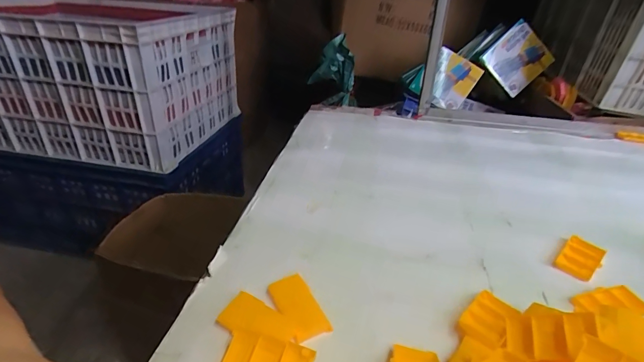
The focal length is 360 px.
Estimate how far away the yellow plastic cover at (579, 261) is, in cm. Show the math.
Endpoints: (561, 246), (601, 266)
Real size ≈ 4.9 cm
Size in the image = √((601 − 561)² + (266 − 246)²) = 45 px
Depth = focal length × real size / size in the image = 360 × 4.9 / 45 = 39.2 cm
